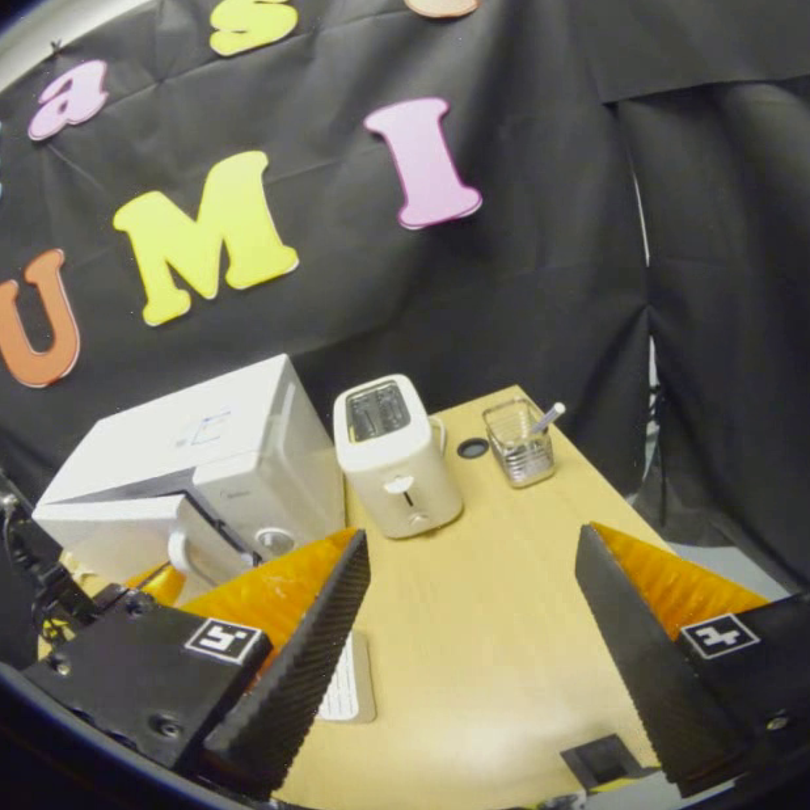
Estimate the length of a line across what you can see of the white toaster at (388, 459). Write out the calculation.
Actual size ≈ 12.5 cm
Opposite edges: (345, 474), (442, 442)
Size in the image = √((442 − 345)² + (474 − 442)²) = 102 px
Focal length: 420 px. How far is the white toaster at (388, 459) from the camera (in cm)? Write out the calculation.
Depth = focal length × actual size / size in the image = 420 × 12.5 / 102 = 51.5 cm
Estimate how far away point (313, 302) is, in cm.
79.2
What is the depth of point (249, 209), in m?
0.698
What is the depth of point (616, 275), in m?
0.921
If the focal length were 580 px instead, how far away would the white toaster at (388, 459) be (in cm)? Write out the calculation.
Depth = focal length × actual size / size in the image = 580 × 12.5 / 102 = 71.1 cm
